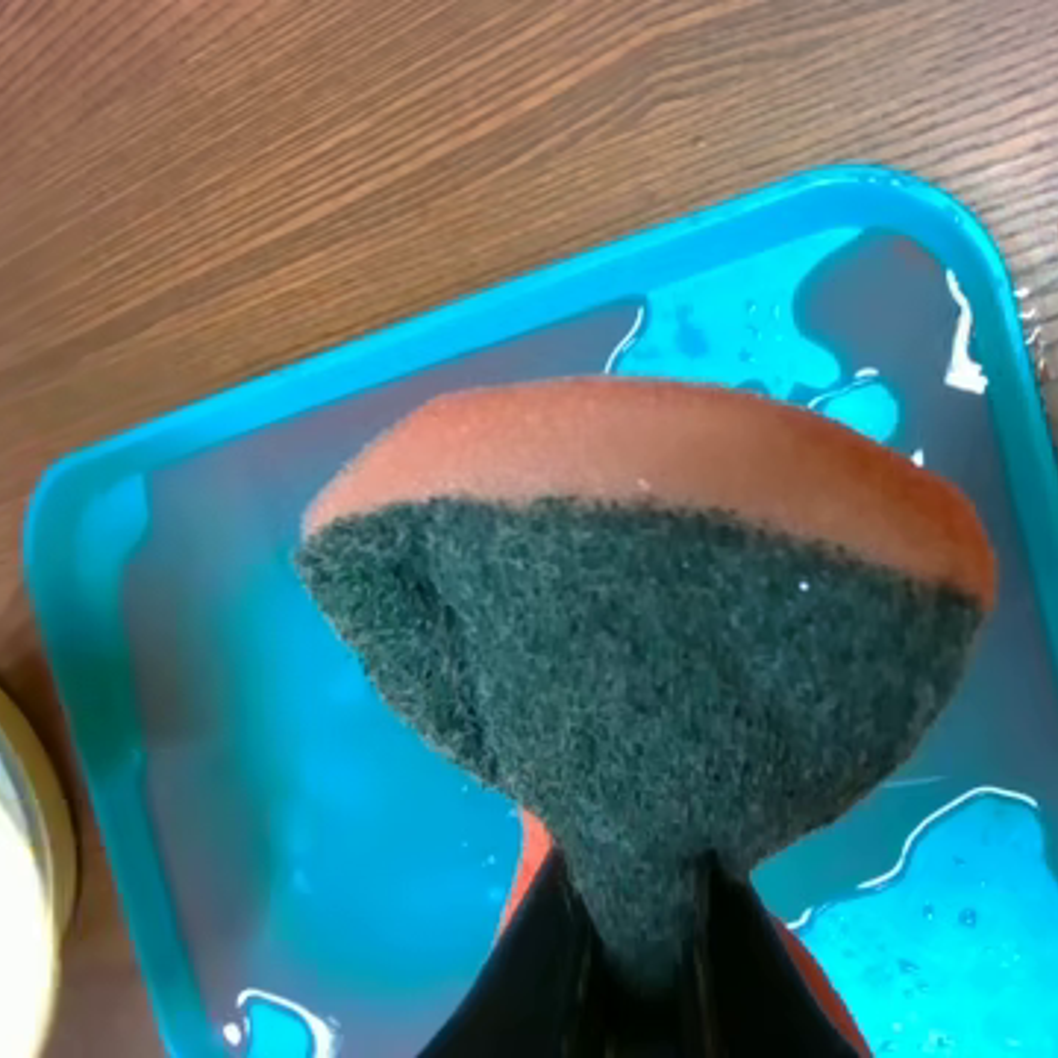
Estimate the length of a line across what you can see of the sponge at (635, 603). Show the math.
Real size ≈ 4.2 cm
Endpoints: (465, 768), (825, 422)
Apparent size = √((825 - 465)² + (768 - 422)²) = 499 px
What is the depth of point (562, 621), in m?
0.074
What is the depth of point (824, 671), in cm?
7.5
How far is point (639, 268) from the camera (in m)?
0.302
